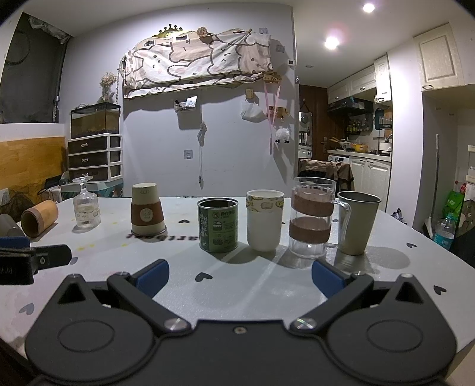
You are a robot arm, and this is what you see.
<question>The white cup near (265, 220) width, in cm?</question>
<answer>Around 5.8 cm</answer>
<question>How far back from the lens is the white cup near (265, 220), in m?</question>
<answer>Around 0.353 m</answer>
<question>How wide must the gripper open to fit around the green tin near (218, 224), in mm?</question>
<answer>Around 67 mm</answer>
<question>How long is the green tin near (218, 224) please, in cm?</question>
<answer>Around 10.3 cm</answer>
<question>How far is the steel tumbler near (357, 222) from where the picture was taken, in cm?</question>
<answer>Around 32.3 cm</answer>
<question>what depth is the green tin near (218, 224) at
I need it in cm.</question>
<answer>Around 36.1 cm</answer>
